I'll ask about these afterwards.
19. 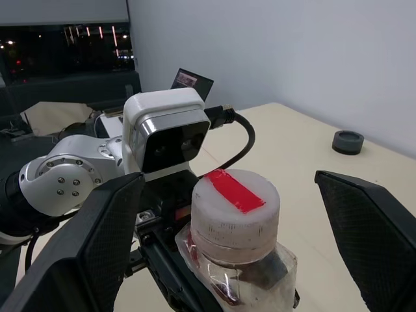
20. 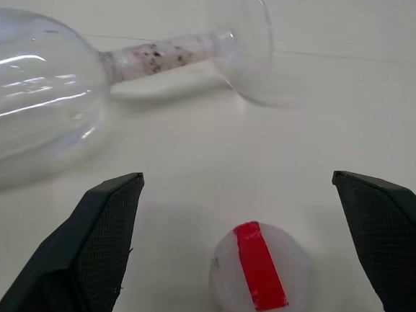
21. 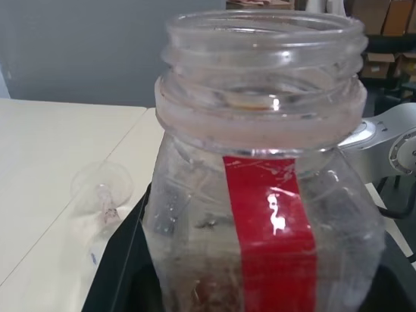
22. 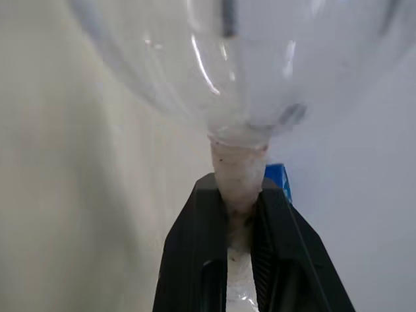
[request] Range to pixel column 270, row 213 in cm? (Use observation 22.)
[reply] 6.7 cm
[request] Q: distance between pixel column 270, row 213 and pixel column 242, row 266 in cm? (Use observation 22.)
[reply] 3.2 cm
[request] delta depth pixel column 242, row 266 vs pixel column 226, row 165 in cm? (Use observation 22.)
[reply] 2.5 cm
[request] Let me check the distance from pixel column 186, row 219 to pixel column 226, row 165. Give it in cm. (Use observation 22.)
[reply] 1.7 cm
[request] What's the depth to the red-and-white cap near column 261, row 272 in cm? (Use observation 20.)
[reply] 9.3 cm
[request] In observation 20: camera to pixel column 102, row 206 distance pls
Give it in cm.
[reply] 7.0 cm
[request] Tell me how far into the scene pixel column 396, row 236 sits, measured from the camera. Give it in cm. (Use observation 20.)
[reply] 6.9 cm
